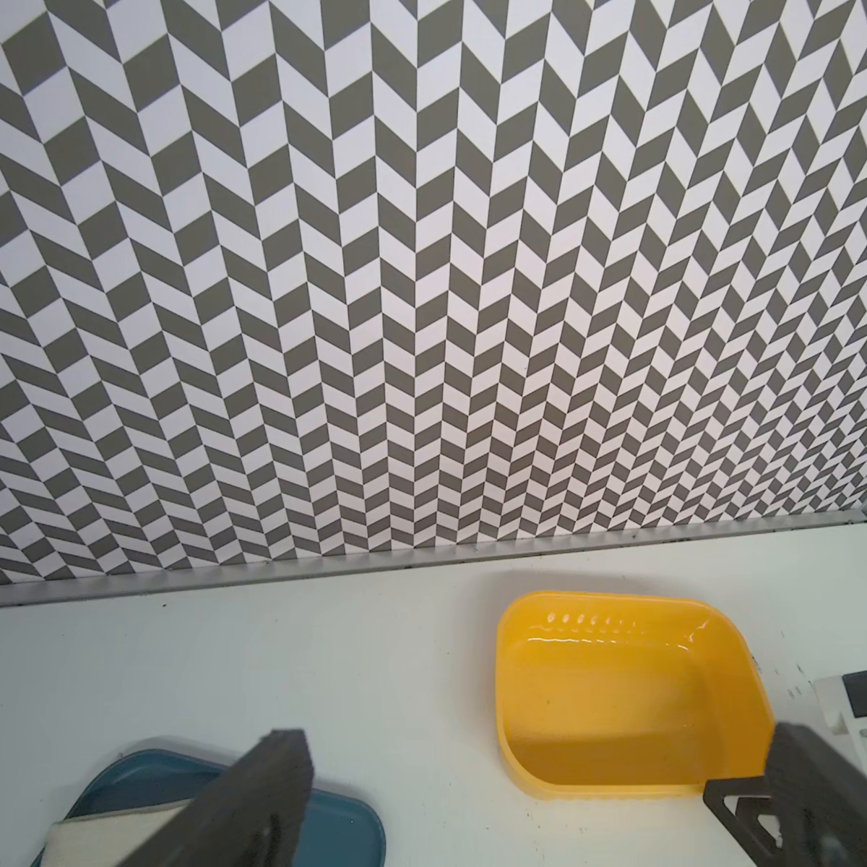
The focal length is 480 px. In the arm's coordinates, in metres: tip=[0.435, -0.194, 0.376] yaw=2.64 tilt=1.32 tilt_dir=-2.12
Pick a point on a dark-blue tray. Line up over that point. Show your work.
Dark-blue tray: at (149, 778)
Spot straight below the gripper: below the image
Gap right in the image ≈ -0.211 m
Gap up in the image ≈ 0.084 m
Image right, in the arm's axes = (cos(yaw), sin(yaw)) = (cos(2.64), sin(2.64)) = (-0.877, 0.481)
Image up, in the arm's axes = (-sin(yaw), cos(yaw)) = (-0.481, -0.877)
Move = gap right × image right + gap up × image up = -0.211 × (-0.877, 0.481) + 0.084 × (-0.481, -0.877) = (0.145, -0.175) m
New position = tip + move = (0.435, -0.194) + (0.145, -0.175) = (0.580, -0.369) m
Distance to move = √(0.145² + (-0.175)²) = 0.227 m
Lined up already (within 0.02 m)? 0.227 ≥ 0.02, so no
